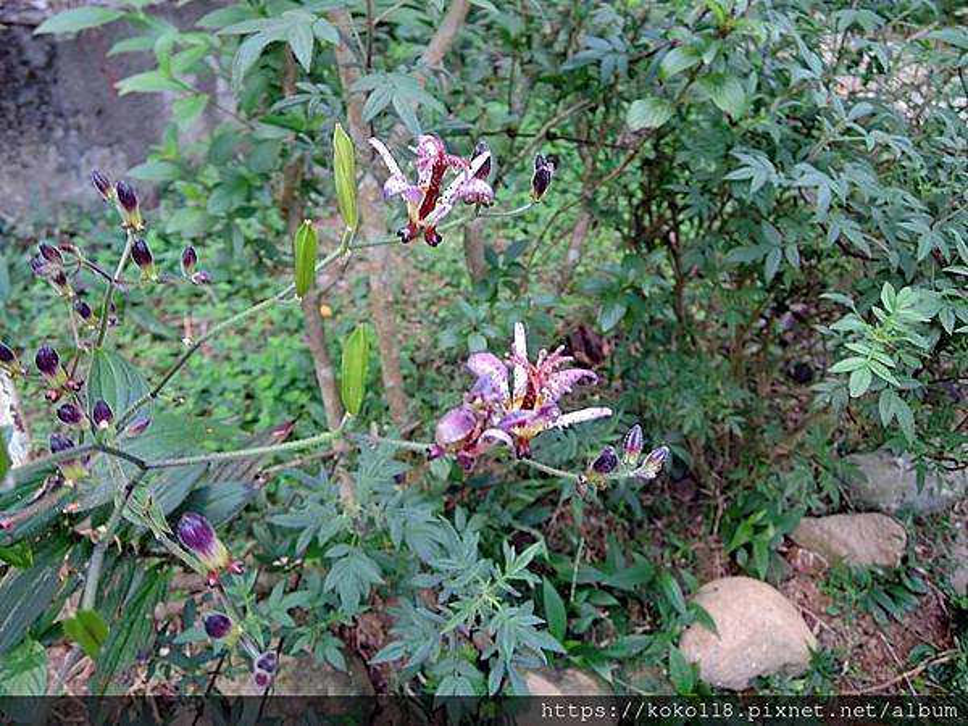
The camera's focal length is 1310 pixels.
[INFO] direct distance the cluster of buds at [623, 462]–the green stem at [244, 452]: 87 millimeters
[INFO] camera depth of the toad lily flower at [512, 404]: 282 millimeters
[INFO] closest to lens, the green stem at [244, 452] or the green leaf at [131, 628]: The green stem
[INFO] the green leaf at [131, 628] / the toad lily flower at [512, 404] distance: 121 millimeters
